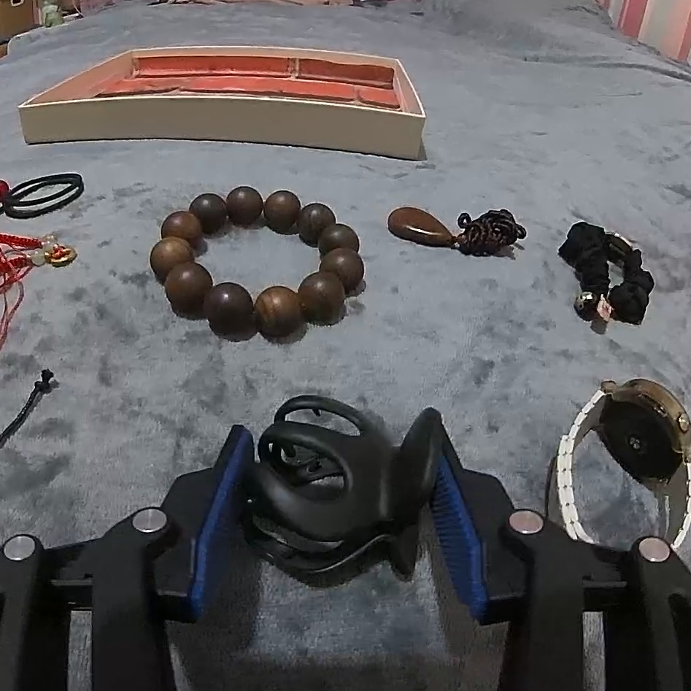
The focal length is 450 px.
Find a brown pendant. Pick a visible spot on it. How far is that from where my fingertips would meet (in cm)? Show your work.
Where the fingertips would meet: at (336, 449), depth ~ 12.9 cm
Brown pendant: at (411, 224), depth ~ 23.4 cm
Forward = object depth - fingertip depth = 23.4 - 12.9 = 10.5 cm
Right of the fingertips ~ 4.1 cm
Down from the fingertips ~ -9.0 cm
Total distance = sqrt(forward**2 + right**2 + down**2) = sqrt(10.5**2 + 4.1**2 + (-9.0)**2) = 14.4 cm
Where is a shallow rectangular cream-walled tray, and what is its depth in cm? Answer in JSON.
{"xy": [354, 115], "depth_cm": 28.9}
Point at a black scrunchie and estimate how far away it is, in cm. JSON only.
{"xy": [589, 247], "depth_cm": 21.8}
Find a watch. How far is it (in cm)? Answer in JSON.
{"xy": [643, 425], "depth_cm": 13.5}
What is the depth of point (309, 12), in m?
1.020
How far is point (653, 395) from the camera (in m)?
0.132
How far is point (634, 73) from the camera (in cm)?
48.1
